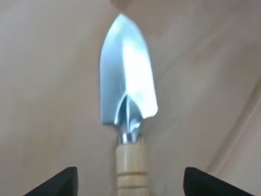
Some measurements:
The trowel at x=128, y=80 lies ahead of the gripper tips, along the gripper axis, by 0.052 m.
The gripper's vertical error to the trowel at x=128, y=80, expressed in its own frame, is 0.036 m up.
